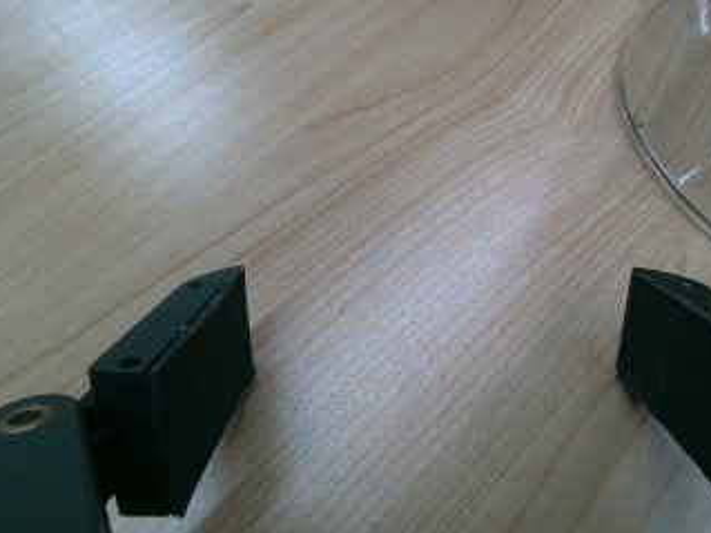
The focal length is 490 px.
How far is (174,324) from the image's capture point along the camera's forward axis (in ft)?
0.235

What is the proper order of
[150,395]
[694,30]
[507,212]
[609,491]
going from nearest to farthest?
[150,395] → [609,491] → [507,212] → [694,30]

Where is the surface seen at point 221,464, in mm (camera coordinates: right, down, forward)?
(-26, 39, 96)

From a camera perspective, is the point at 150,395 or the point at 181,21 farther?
the point at 181,21

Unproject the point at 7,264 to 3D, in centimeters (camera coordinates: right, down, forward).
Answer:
(-8.3, -0.1, 12.1)

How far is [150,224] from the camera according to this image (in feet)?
0.407

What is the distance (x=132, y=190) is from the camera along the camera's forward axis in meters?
0.130

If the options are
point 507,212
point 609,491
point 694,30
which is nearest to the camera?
point 609,491

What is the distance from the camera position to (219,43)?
156 millimetres

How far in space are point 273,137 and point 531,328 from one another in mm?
85

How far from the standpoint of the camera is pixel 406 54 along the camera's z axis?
149mm

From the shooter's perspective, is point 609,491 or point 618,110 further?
point 618,110

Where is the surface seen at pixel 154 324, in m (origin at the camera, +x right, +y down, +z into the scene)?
(-0.029, 0.008, 0.072)

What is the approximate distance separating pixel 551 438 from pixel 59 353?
0.105m

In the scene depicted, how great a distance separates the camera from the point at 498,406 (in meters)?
0.097

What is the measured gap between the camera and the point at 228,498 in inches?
3.66

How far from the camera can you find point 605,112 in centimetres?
13.3

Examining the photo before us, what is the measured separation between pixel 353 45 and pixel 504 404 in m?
0.116

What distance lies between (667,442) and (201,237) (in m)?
0.112

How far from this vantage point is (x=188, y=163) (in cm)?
13.3

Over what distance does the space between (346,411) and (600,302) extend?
0.202ft
